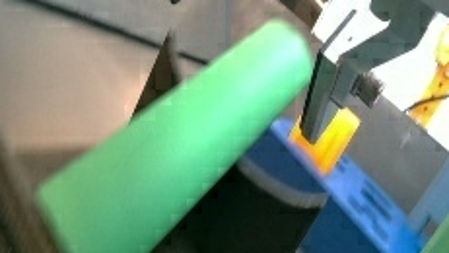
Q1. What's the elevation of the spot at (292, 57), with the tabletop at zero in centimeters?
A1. 10.8 centimetres

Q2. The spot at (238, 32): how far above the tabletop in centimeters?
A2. 5.9 centimetres

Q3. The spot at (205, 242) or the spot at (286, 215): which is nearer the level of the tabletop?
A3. the spot at (205, 242)

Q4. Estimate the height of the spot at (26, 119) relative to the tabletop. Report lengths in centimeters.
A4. 0.0 centimetres

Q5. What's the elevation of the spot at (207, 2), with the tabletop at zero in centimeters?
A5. 6.6 centimetres

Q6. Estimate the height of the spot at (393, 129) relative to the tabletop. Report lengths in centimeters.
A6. 11.4 centimetres

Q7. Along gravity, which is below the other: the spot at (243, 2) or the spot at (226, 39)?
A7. the spot at (226, 39)

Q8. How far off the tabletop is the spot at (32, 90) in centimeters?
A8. 0.0 centimetres

